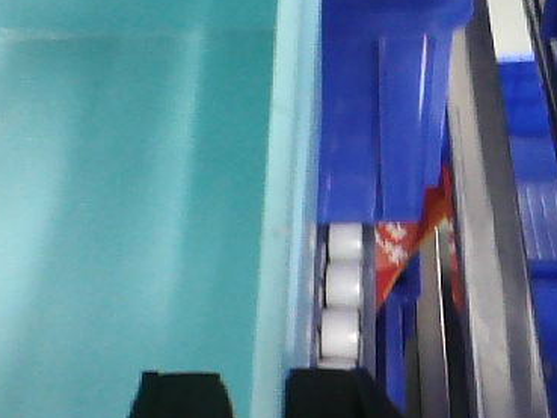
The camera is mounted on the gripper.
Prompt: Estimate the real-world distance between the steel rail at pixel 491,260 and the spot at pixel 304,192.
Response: It comes to 13.5 inches.

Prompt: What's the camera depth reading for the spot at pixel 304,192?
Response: About 5.8 inches.

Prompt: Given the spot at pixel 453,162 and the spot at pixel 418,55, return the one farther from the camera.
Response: It's the spot at pixel 453,162.

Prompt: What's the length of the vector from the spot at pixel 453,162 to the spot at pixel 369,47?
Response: Best guess: 6.1 inches.

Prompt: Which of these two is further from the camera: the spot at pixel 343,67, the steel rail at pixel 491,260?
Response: The steel rail at pixel 491,260, by depth.

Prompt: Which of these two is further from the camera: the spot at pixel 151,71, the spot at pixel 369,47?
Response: The spot at pixel 369,47, it's more distant.

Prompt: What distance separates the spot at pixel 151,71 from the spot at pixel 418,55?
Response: Estimated: 6.8 inches.

